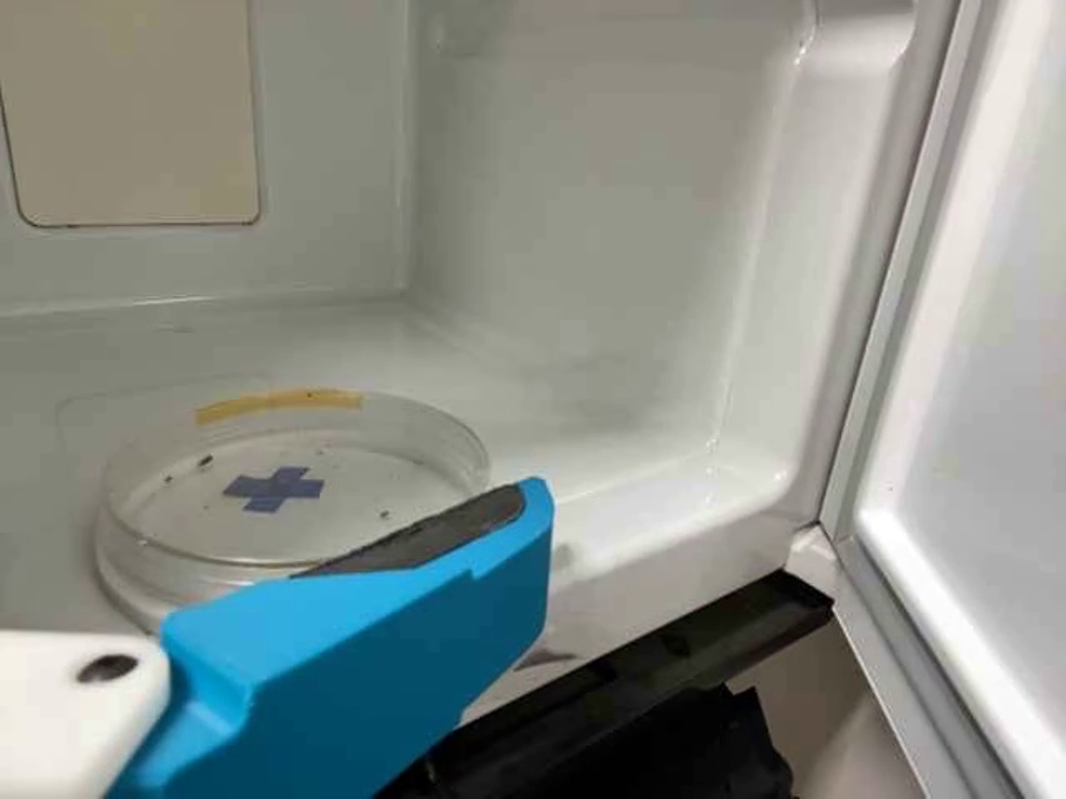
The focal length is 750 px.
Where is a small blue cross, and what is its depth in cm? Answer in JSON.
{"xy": [268, 491], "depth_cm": 20.5}
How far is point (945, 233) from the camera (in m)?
0.194
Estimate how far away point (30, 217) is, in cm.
31.0
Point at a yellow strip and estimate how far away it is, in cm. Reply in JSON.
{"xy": [297, 398], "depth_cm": 23.2}
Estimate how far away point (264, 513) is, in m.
0.196
